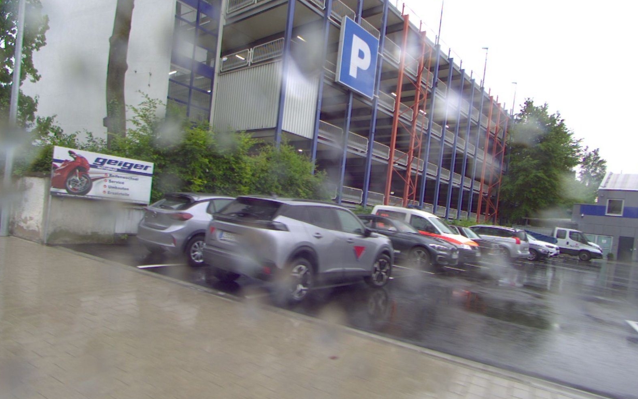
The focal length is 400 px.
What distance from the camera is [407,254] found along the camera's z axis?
12.4 metres

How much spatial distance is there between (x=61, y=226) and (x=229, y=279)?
4471 mm

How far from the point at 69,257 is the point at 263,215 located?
4.20 m

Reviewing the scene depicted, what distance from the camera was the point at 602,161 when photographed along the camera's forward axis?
7973 cm

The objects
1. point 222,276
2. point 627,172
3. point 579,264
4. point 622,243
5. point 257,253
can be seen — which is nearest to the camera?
point 257,253

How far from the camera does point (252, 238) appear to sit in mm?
5671

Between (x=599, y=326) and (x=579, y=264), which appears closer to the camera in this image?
(x=599, y=326)

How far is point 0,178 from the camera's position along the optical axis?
9.19m

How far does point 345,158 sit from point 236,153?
1094 cm

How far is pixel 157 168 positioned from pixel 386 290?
22.1 feet

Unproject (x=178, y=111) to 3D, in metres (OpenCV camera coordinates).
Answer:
(-3.94, -2.35, 11.09)

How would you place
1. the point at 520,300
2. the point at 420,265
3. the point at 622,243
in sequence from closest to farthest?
the point at 520,300 → the point at 420,265 → the point at 622,243

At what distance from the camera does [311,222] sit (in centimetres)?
620

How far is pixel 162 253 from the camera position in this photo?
346 inches

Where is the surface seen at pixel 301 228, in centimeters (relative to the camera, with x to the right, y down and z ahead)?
(-27, 43, 602)

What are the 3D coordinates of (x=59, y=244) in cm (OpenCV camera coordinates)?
(-560, 93, 827)

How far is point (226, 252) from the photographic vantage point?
589 cm

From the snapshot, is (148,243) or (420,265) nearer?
(148,243)

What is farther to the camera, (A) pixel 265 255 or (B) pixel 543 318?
(B) pixel 543 318

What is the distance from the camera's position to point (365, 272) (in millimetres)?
7386

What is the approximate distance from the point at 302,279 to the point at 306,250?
42cm

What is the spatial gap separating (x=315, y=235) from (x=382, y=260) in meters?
2.30

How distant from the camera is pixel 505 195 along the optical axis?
1596 inches
